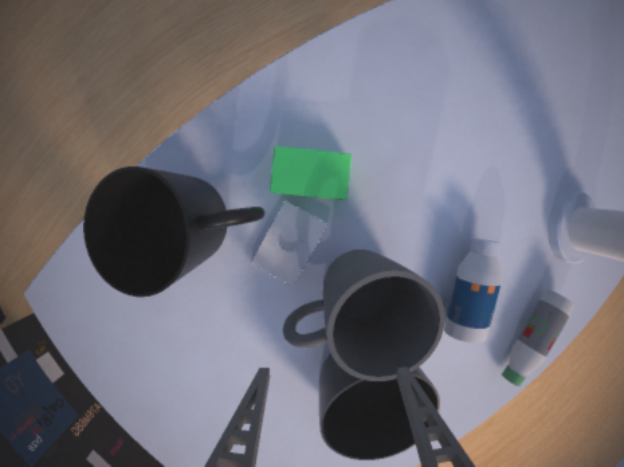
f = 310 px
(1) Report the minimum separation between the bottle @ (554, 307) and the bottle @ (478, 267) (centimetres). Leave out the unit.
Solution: 7
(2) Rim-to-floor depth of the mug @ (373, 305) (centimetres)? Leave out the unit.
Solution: 10
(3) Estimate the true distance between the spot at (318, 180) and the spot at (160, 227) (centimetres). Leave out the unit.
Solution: 16
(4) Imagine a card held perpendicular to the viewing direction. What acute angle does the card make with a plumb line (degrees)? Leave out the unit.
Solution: 83
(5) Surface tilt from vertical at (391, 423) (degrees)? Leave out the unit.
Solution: 3
